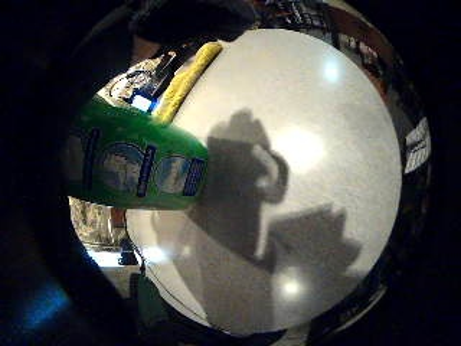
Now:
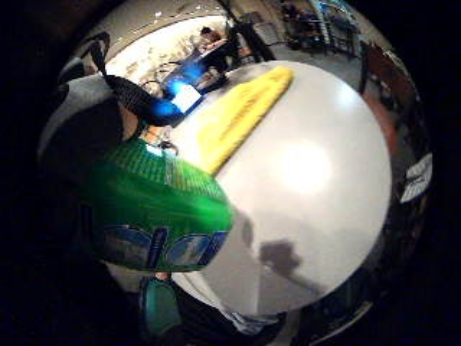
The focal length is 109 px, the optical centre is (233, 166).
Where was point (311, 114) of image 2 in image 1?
[222, 87]
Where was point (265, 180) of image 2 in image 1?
hidden
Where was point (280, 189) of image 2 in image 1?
hidden
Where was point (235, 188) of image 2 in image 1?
hidden
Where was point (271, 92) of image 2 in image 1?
[185, 82]
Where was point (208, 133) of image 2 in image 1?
hidden
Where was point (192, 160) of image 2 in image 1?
hidden
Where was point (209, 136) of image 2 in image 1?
hidden
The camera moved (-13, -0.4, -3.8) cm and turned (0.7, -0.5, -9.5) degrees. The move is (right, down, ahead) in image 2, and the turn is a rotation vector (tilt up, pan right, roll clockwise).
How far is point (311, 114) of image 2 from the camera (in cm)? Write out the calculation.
In image 1: (222, 87)
Lens distortion: too large to triangulate
Depth ≈ 14.9 cm
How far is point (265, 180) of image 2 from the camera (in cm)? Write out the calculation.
In image 1: hidden, so can't triangulate
Depth ≈ 16.4 cm
